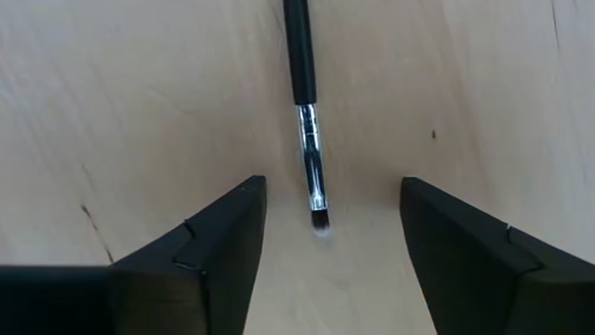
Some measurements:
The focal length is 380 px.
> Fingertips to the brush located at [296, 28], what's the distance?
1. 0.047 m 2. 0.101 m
1
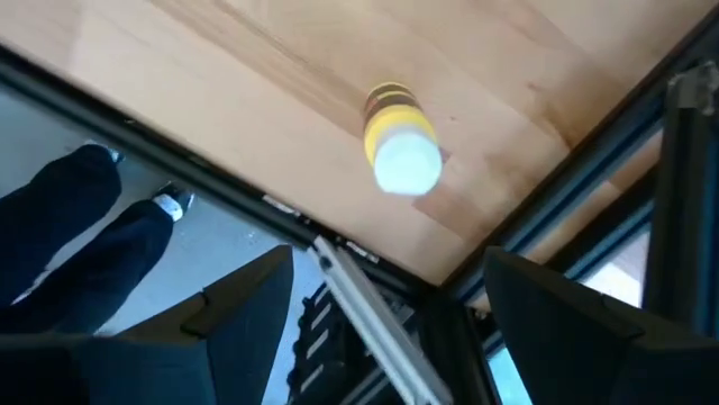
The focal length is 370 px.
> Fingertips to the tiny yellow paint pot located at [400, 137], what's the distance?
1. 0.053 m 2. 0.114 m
1
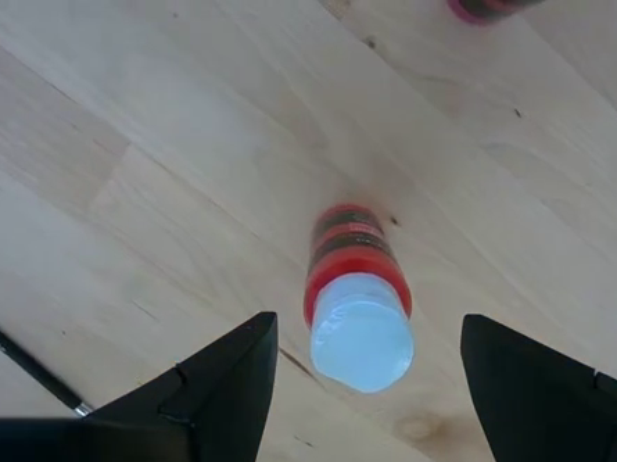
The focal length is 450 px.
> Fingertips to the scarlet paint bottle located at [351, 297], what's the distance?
0.011 m.
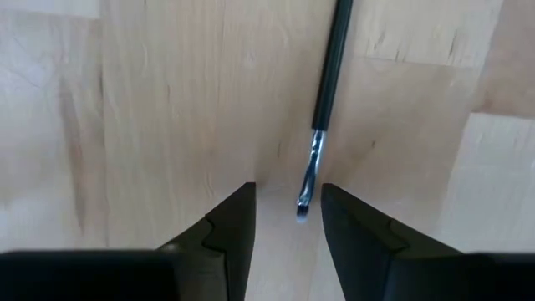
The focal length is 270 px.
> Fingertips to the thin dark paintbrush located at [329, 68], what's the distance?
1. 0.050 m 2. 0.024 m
1
